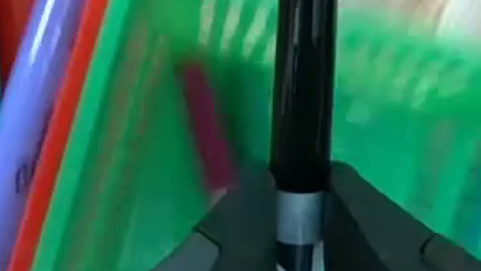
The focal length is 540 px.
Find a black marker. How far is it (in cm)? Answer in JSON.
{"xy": [306, 43], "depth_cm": 9.4}
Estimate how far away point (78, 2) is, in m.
0.150
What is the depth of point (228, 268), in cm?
6.4
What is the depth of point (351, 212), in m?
0.083
